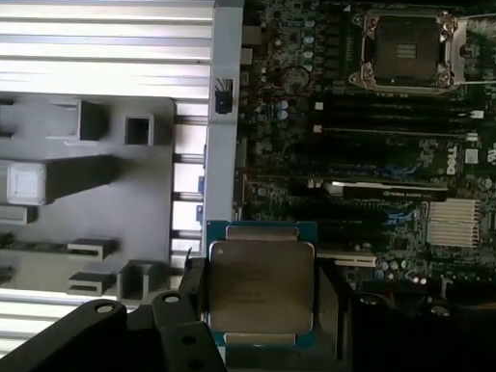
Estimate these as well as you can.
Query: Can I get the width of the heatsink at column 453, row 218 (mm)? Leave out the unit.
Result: 47
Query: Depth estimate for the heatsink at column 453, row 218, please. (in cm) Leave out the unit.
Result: 35.6
